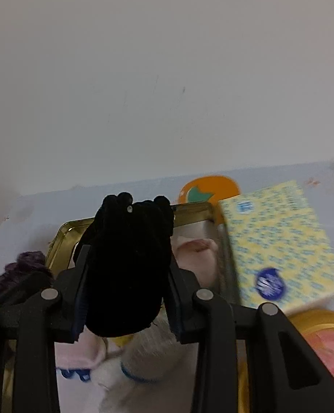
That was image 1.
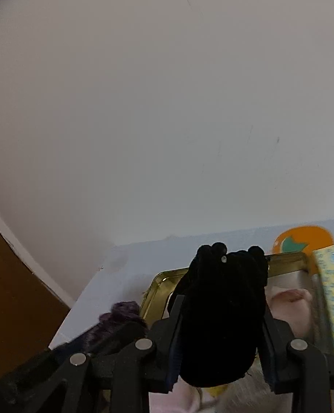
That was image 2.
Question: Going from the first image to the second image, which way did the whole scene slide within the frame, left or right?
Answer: right

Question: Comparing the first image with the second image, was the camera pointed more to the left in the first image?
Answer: no

